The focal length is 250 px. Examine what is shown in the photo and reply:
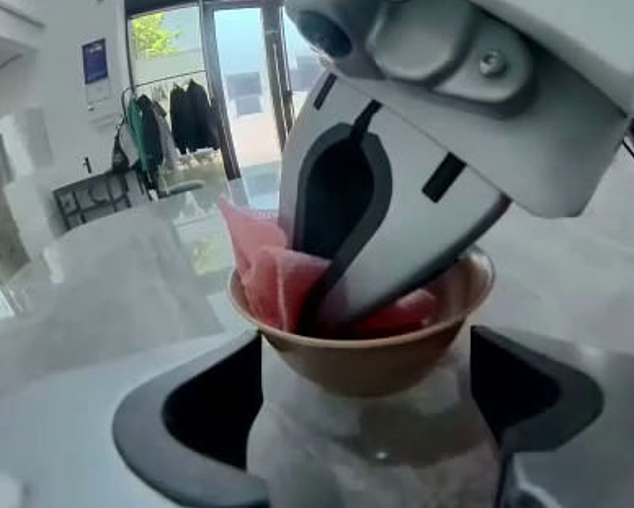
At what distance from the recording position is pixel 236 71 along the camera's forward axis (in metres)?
2.57

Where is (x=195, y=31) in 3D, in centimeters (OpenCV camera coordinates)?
(-160.7, -252.0, 216.7)

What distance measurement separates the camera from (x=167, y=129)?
7.600 feet

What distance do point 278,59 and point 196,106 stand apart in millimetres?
1251

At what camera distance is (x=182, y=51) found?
2.25 metres

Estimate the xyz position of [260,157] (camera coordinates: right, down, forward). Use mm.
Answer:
(-794, -1274, 3196)

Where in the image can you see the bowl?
[378, 345]

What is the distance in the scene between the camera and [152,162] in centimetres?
230.2

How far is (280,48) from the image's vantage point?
100.13 inches

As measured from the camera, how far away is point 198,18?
6.854ft

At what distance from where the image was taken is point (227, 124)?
2.87m

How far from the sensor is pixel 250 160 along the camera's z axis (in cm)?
318.0

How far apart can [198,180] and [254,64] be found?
1.68 metres
